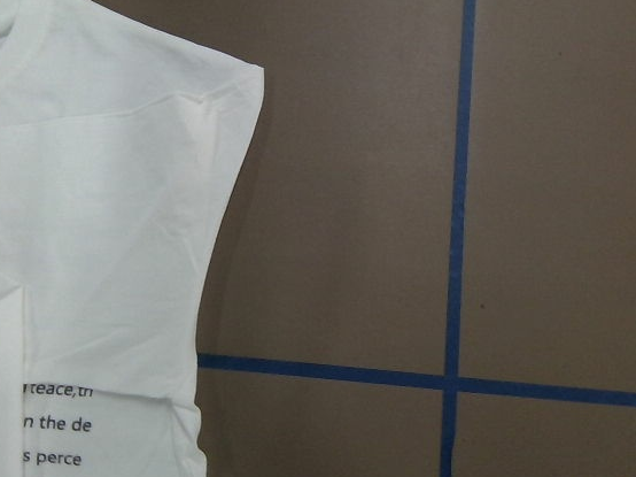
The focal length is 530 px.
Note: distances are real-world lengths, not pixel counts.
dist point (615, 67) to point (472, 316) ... 234 mm
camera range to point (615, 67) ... 425 mm
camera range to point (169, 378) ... 371 mm
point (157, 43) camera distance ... 421 mm
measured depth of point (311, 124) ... 412 mm
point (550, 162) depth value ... 411 mm
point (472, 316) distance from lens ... 389 mm
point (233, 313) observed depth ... 386 mm
